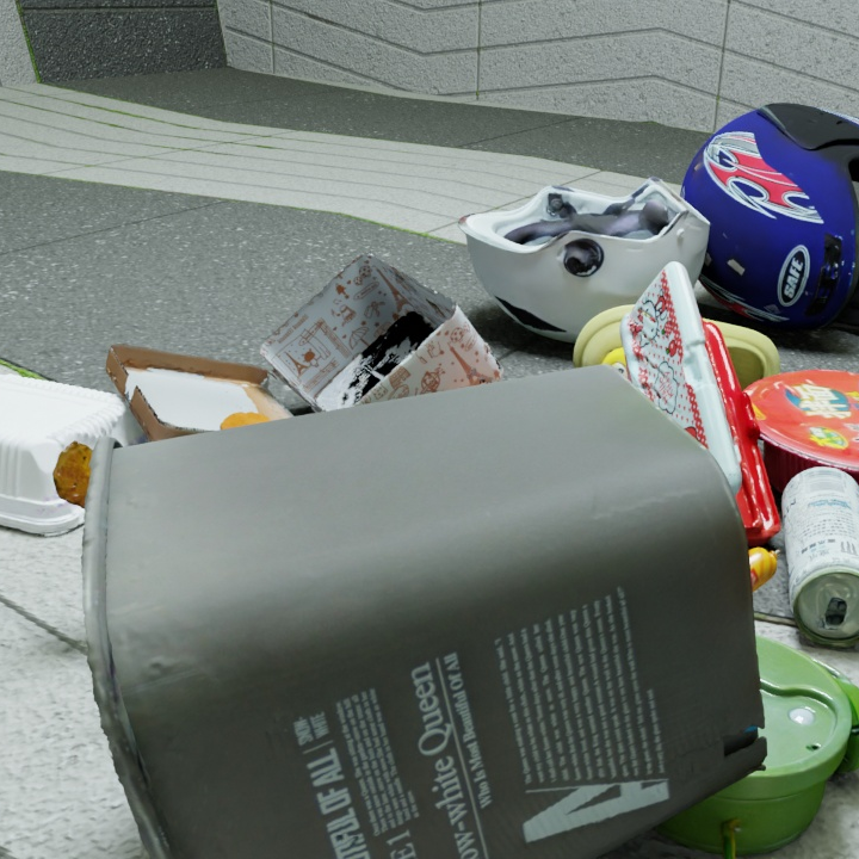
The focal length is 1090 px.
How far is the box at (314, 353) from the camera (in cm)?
85.7
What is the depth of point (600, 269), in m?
1.09
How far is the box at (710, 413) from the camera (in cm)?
78.7
